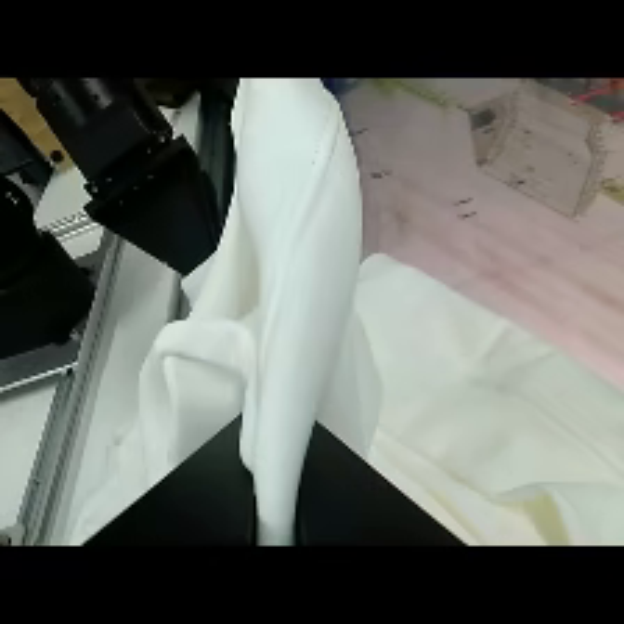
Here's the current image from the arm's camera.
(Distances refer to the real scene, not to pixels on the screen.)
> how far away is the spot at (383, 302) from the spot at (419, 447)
0.142 m
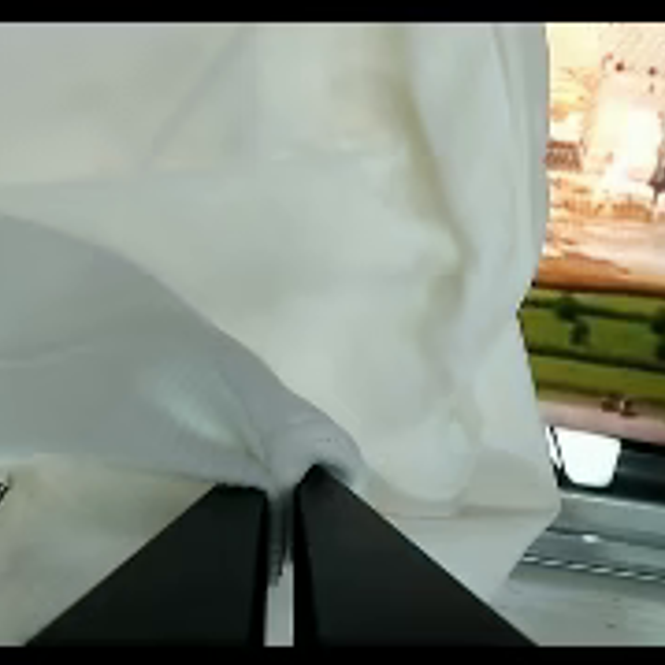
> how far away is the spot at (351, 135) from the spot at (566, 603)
0.230 m
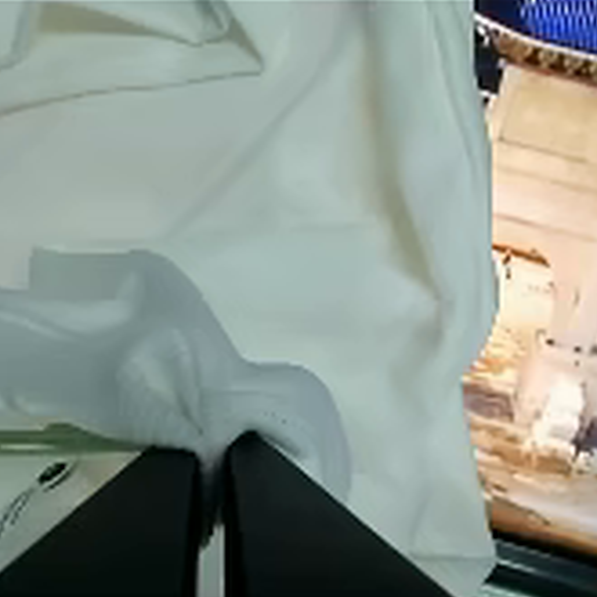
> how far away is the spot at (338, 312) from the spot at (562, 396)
0.138 m
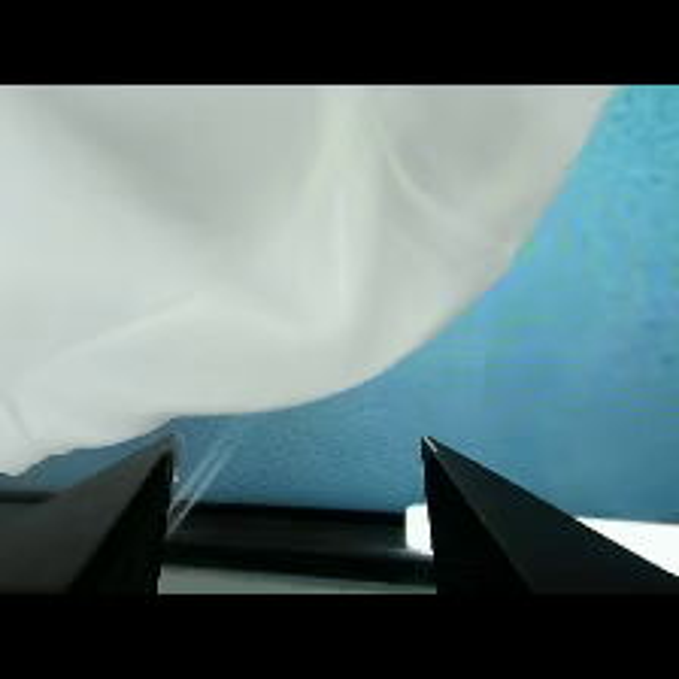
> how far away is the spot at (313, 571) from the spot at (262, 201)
0.128 m
